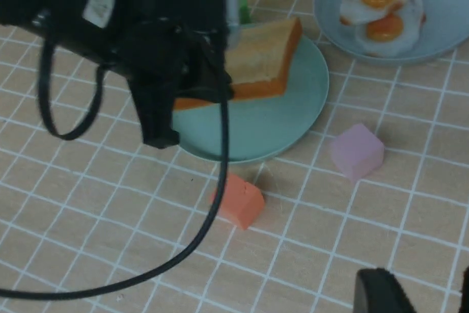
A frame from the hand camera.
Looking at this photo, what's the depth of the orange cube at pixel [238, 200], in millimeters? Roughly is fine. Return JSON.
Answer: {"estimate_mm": 419}
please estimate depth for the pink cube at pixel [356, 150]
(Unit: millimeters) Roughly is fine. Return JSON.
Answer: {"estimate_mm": 415}
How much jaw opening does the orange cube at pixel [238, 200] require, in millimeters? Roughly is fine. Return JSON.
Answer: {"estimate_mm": 42}
